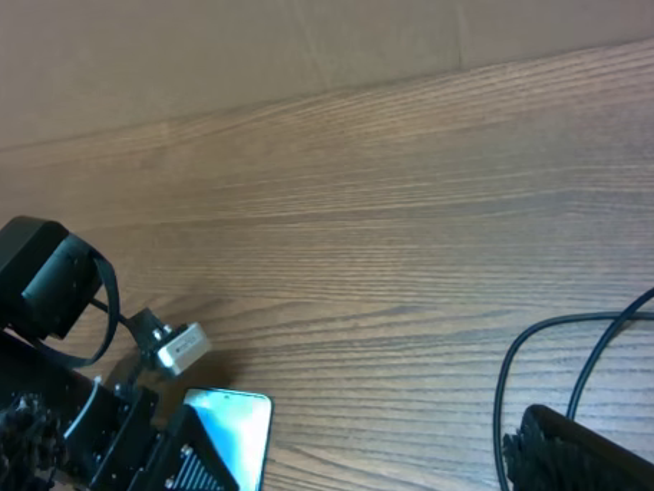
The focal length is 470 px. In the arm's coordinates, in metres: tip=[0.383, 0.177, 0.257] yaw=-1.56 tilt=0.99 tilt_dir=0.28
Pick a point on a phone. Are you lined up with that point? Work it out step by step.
Phone: pixel (235, 411)
Going straight down, the gripper lands at: (446, 488)
Gap right in the picture ≈ -0.160 m
Gap up in the picture ≈ 0.061 m
Picture right, in the arm's axes = (cos(yaw), sin(yaw)) = (cos(-1.56), sin(-1.56)) = (0.011, -1.000)
Picture up, in the arm's axes = (-sin(yaw), cos(yaw)) = (1.000, 0.011)
Move = gap right × picture right + gap up × picture up = -0.160 × (0.011, -1.000) + 0.061 × (1.000, 0.011) = (0.059, 0.161) m
Goal = tip + move = (0.383, 0.177) + (0.059, 0.161) = (0.442, 0.338) m
Length of the move = √(0.059² + 0.161²) = 0.171 m
Lined up (within 0.02 m)? 0.171 ≥ 0.02, so no
